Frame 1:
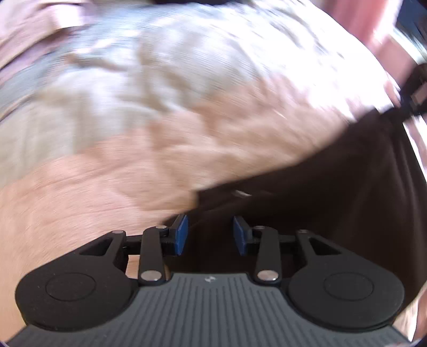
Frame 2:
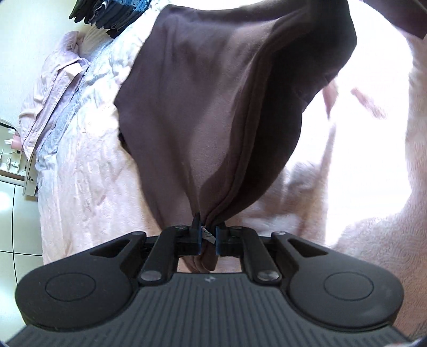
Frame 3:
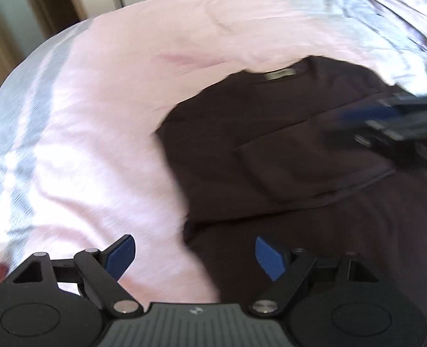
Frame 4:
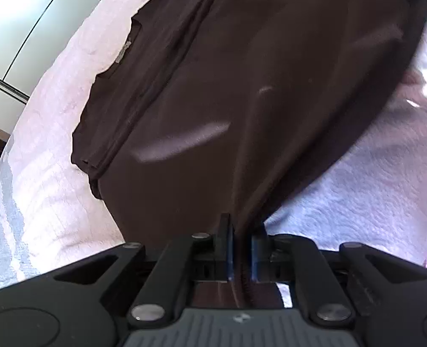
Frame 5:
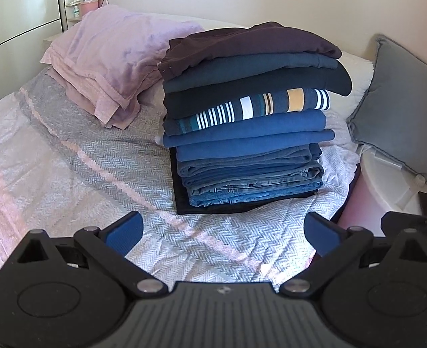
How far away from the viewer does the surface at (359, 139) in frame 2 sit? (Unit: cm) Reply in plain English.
About 17.2 cm.
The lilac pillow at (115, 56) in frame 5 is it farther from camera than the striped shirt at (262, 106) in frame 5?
yes
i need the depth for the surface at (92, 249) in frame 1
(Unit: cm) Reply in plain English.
Close to 7.4 cm.
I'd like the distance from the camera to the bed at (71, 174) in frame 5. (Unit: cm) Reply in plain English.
54.4 cm.
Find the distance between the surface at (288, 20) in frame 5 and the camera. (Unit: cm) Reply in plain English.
It's 74.7 cm away.
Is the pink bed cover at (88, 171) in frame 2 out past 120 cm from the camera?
no
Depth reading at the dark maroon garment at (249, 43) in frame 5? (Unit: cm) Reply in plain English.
It's 34.6 cm away.
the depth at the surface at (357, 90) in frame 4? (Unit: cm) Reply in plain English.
The surface at (357, 90) in frame 4 sits about 20.6 cm away.
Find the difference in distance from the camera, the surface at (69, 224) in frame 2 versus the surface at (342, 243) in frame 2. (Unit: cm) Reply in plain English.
Close to 39.9 cm.
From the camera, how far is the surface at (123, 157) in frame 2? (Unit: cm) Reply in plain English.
41.9 cm, roughly.
